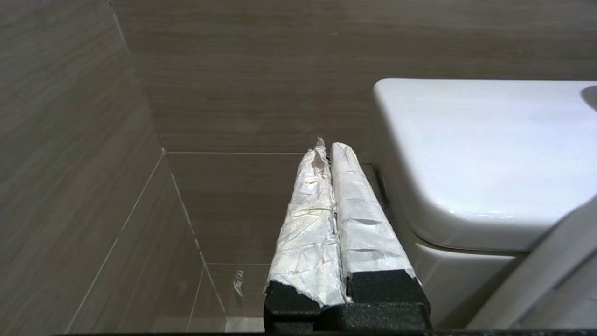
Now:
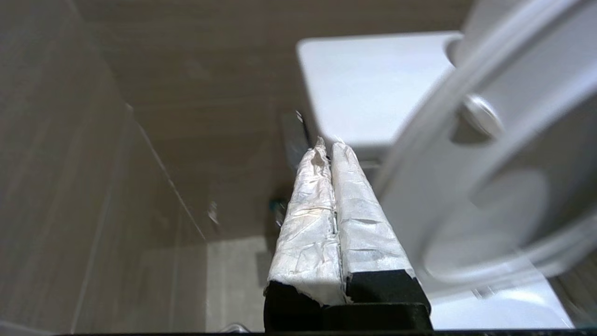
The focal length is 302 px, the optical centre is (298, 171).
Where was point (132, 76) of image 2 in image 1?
[171, 115]
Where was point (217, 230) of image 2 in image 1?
[240, 304]
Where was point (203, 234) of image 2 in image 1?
[223, 305]
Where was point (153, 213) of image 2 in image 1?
[167, 278]
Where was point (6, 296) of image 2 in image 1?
out of view
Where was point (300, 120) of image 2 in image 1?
[375, 177]
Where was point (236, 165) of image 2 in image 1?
[273, 230]
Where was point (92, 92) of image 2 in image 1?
[120, 125]
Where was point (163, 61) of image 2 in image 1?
[207, 101]
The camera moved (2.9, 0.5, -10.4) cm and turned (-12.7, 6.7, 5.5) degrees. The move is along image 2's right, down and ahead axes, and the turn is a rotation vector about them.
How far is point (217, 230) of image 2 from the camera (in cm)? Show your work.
In image 1: (240, 304)
Lens distortion: small
Without the rotation = (240, 304) rotated by (12.7, -6.7, -5.5) degrees = (217, 239)
Disparity in y = 239 − 230 = 9 px, too small to triangulate
Depth ≈ 95.1 cm
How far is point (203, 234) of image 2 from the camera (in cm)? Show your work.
In image 1: (223, 305)
Lens distortion: small
Without the rotation = (223, 305) rotated by (12.7, -6.7, -5.5) degrees = (201, 242)
Disparity in y = 242 − 234 = 8 px, too small to triangulate
Depth ≈ 95.1 cm
